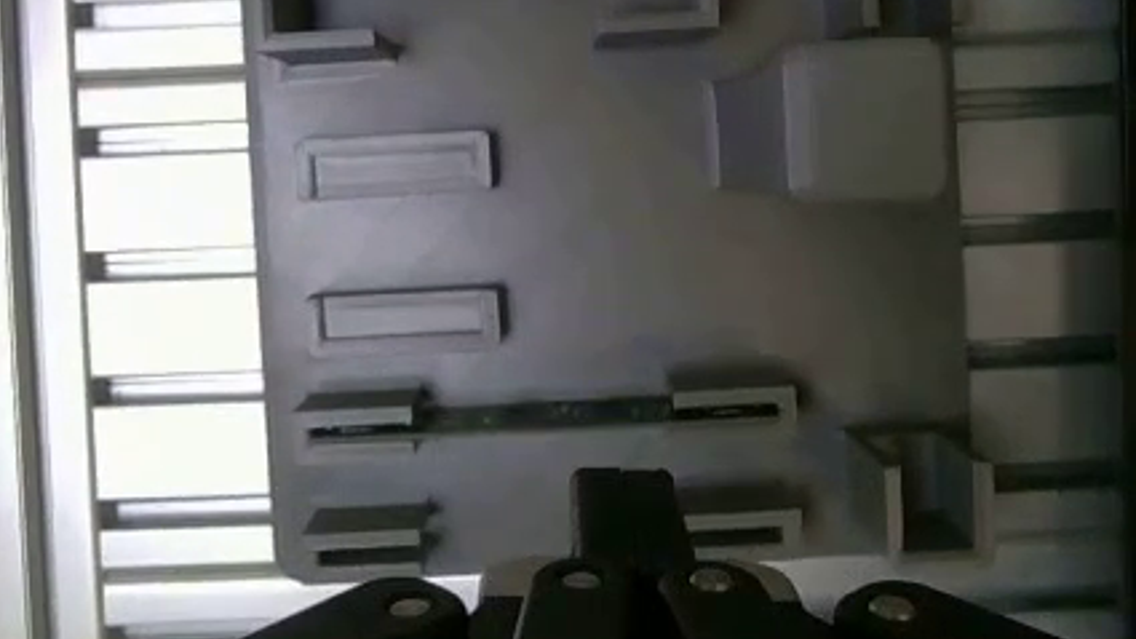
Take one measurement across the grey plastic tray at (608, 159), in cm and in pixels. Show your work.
Actual size ≈ 21.6 cm
Edges: (260, 252), (959, 214)
Apparent size = √((959 - 260)² + (252 - 214)²) = 700 px
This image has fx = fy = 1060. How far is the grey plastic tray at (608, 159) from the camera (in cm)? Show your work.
Distance from the camera = focal length · actual size / apparent size = 1060 · 21.6 / 700 = 32.7 cm
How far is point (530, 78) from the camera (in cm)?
32.1
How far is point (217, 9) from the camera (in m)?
0.333
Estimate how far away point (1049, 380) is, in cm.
33.2
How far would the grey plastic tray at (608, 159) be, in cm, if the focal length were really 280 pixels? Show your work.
Distance from the camera = focal length · actual size / apparent size = 280 · 21.6 / 700 = 8.6 cm
